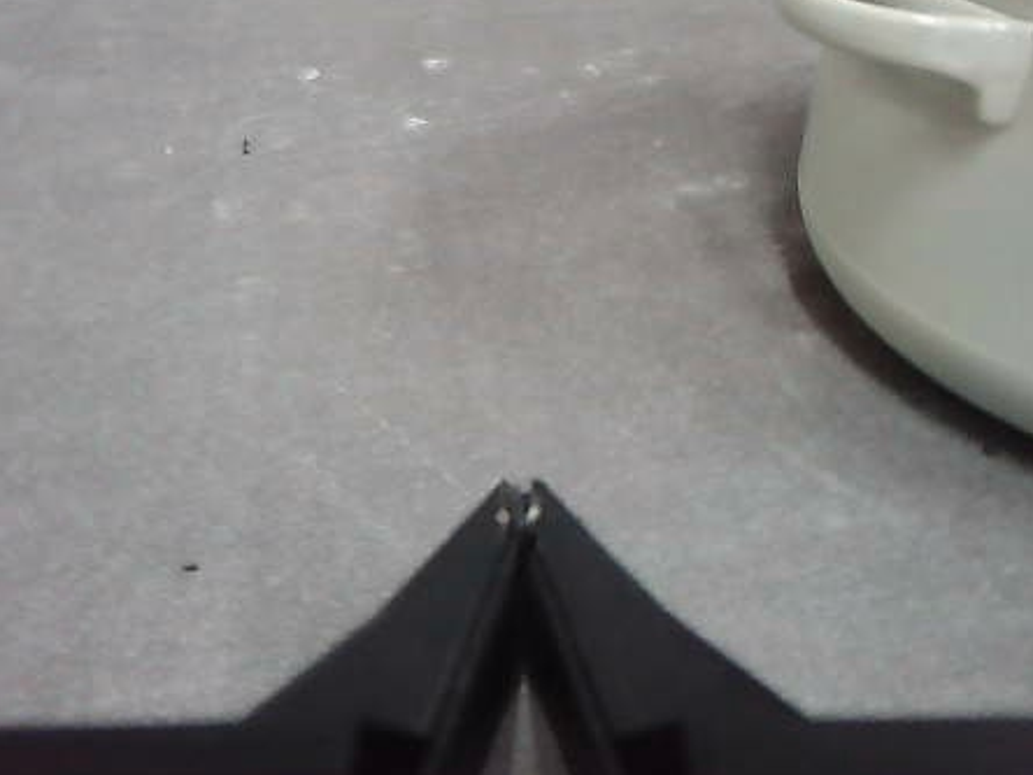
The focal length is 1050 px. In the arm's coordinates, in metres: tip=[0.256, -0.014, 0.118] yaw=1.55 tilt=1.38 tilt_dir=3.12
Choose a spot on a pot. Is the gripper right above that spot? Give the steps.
Pot: pixel (1024, 259)
Spot straight below the gripper: below the image
Gap right in the image ≈ 0.121 m
Gap up in the image ≈ 0.122 m
Image right, in the arm's axes = (cos(yaw), sin(yaw)) = (cos(1.55), sin(1.55)) = (0.021, 1.000)
Image up, in the arm's axes = (-sin(yaw), cos(yaw)) = (-1.000, 0.021)
Move = gap right · image right + gap up · image up = 0.121 · (0.021, 1.000) + 0.122 · (-1.000, 0.021) = (-0.119, 0.124) m
Target = tip + move = (0.256, -0.014) + (-0.119, 0.124) = (0.137, 0.110) m
Length of the move = √((-0.119)² + 0.124²) = 0.172 m
Lined up (within 0.02 m)? 0.172 ≥ 0.02, so no
